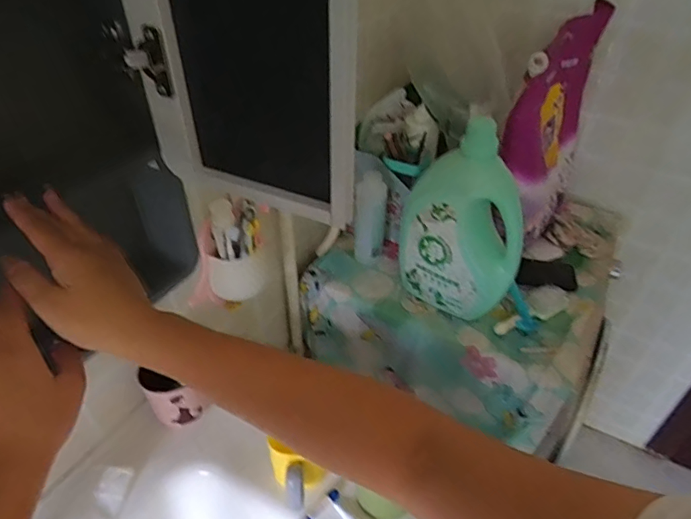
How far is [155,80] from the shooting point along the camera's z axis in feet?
1.481

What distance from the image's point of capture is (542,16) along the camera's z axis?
1.074 metres

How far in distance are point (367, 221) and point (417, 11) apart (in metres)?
0.533

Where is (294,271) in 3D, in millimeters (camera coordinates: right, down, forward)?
(-107, 26, 1002)

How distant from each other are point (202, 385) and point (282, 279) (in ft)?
2.127

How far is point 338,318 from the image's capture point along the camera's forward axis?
102.7 cm

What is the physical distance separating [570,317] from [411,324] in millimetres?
315

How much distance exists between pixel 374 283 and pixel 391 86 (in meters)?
0.488

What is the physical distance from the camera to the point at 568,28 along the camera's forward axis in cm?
90.6

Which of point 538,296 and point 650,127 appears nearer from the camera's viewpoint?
point 538,296

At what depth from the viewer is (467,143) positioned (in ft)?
2.470

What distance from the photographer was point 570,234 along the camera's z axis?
3.549 ft

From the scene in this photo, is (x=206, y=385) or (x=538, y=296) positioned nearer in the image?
(x=206, y=385)

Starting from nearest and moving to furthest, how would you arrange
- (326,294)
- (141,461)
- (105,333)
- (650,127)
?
(105,333) → (141,461) → (326,294) → (650,127)

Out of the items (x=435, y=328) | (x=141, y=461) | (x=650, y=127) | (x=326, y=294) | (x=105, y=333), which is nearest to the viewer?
(x=105, y=333)

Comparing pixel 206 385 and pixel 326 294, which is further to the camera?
pixel 326 294

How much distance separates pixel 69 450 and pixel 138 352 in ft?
1.442

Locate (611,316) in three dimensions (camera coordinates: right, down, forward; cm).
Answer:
(76.6, 16.3, 138.2)

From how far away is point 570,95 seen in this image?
1061 mm

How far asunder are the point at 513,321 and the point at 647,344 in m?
0.708

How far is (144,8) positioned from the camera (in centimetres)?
41.0

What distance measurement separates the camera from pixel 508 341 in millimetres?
892

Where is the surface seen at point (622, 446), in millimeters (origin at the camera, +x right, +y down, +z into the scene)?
(917, 619, 1588)
